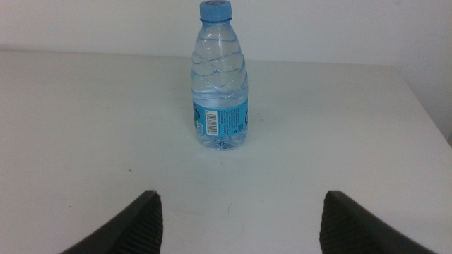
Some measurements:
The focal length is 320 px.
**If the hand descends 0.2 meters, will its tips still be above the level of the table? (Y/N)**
N

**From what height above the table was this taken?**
about 0.246 meters

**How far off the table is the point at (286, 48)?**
about 0.027 meters

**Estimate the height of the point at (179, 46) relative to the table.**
about 0.022 meters

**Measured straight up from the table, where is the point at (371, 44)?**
about 0.040 meters

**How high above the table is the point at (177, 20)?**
about 0.075 meters

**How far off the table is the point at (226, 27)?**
about 0.150 meters

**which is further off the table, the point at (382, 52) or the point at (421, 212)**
the point at (382, 52)

